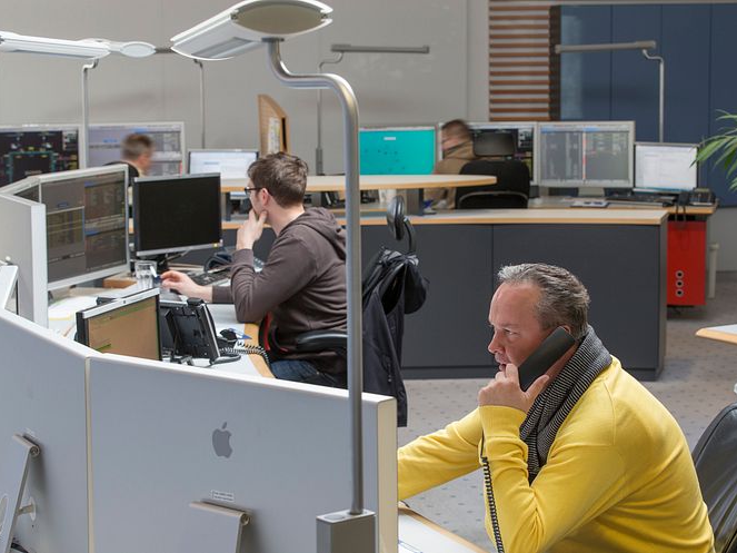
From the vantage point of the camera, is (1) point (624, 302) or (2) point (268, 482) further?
(1) point (624, 302)

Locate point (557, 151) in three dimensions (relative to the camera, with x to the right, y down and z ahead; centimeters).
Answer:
(126, -83, 782)

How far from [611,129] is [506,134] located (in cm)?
70

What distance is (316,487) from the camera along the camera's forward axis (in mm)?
1306

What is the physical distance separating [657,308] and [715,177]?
347cm

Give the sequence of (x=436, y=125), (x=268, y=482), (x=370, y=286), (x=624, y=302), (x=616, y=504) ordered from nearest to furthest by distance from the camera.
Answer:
(x=268, y=482) < (x=616, y=504) < (x=370, y=286) < (x=624, y=302) < (x=436, y=125)

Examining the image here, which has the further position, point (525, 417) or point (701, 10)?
point (701, 10)

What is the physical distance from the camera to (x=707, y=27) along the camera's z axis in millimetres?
8791

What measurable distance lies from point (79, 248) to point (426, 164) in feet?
12.7

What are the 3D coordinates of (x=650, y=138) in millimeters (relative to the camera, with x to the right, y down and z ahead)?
(2112, -1031, 8803)

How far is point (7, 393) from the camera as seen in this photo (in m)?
1.80

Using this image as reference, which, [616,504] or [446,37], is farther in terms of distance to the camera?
[446,37]

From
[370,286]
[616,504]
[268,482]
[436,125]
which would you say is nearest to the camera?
[268,482]

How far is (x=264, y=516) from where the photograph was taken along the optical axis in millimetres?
1359

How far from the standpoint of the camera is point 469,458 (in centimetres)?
225

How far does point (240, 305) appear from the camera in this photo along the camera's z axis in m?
3.92

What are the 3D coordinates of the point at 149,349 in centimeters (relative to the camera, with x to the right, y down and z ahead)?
(-55, 18, 294)

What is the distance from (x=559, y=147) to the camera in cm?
781

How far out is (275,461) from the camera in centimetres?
134

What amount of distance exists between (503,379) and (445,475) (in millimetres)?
302

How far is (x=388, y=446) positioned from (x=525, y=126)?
672 cm

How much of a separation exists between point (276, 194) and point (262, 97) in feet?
8.22

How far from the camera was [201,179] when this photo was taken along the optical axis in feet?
15.6
